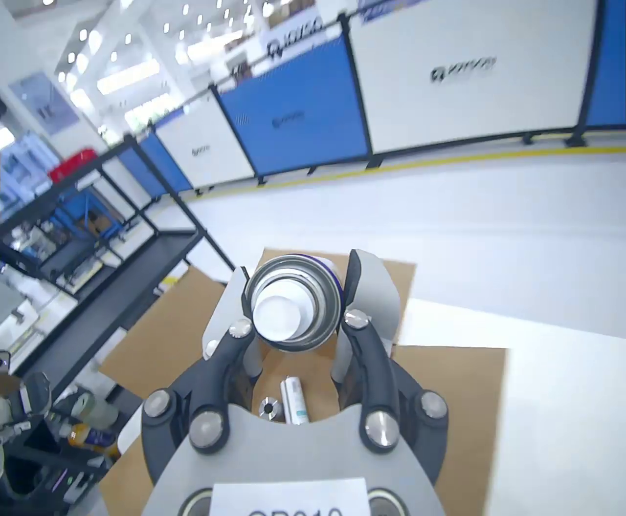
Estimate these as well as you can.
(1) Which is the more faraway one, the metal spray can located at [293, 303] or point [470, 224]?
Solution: point [470, 224]
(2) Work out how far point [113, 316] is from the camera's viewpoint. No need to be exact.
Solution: roughly 655 mm
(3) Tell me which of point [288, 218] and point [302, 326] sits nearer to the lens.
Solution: point [302, 326]
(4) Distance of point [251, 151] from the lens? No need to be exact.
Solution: roughly 2846 mm
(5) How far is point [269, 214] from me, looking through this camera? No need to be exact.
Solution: roughly 2411 mm
